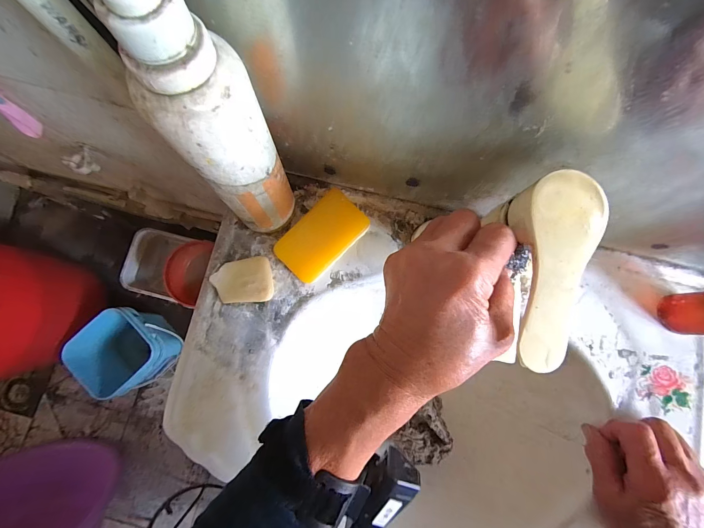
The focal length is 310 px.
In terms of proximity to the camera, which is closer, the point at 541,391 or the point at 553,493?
the point at 553,493

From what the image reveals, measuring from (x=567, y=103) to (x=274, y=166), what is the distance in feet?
0.753

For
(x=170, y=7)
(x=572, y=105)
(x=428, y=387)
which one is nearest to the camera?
(x=170, y=7)

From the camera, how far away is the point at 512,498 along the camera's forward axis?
14.40 inches

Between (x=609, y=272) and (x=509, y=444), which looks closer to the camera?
(x=609, y=272)

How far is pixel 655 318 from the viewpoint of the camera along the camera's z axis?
0.356 meters

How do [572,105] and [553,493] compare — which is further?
[553,493]

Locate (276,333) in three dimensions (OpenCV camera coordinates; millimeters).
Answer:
(-84, 78, 344)

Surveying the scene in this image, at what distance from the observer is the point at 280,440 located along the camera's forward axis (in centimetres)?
22.4

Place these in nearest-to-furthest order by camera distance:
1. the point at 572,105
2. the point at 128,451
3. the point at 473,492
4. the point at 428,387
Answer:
the point at 428,387 < the point at 572,105 < the point at 473,492 < the point at 128,451

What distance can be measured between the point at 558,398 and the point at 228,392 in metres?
0.413

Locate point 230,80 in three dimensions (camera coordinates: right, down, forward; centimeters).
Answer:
(-6.6, -10.0, 16.7)

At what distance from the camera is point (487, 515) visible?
0.360m

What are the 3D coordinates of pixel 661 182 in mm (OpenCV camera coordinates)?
(411, -109, 408)

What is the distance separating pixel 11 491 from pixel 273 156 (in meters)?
1.250

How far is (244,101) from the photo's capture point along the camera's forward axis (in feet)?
0.594

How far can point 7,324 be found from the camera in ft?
2.265

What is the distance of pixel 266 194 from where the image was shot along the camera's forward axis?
26.7cm

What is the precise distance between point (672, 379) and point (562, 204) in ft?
1.028

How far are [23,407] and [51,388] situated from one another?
4.48 inches

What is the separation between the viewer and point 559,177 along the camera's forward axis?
0.674 feet

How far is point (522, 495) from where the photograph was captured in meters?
0.364

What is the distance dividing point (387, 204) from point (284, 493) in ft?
0.936
